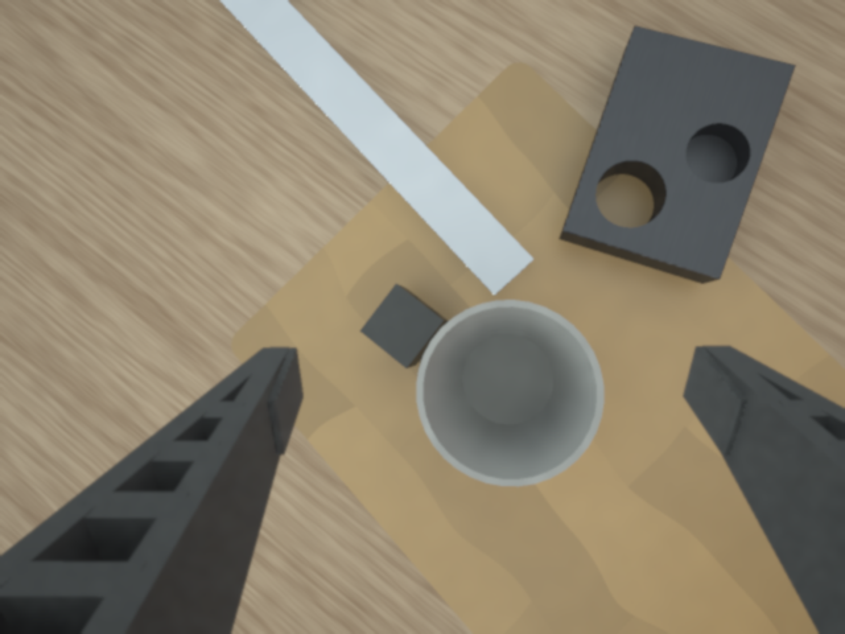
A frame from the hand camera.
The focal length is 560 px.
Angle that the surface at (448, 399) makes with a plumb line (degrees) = 9°
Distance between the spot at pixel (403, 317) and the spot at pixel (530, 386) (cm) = 8 centimetres
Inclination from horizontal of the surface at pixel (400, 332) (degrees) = 0°
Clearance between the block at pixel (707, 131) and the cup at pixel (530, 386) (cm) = 5 centimetres
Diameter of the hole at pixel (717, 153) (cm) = 3 centimetres
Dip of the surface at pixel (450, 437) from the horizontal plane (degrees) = 81°
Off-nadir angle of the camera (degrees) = 9°
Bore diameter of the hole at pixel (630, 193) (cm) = 4 centimetres
